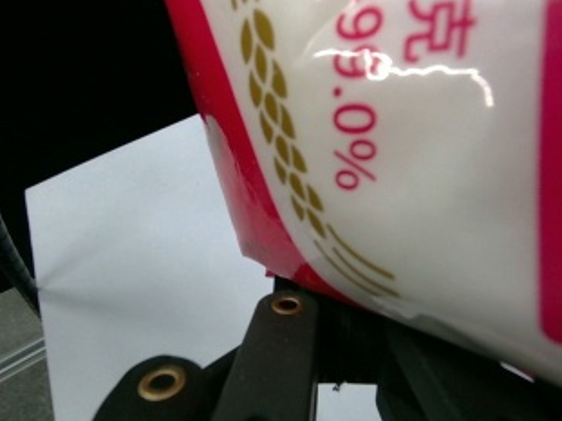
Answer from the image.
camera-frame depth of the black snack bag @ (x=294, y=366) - black snack bag not visible
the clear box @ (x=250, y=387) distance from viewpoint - clear box not found
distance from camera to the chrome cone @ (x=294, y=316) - not in this picture
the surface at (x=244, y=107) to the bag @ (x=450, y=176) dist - 35 millimetres
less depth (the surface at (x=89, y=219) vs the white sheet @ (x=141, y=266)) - the white sheet @ (x=141, y=266)
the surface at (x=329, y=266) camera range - 70 millimetres
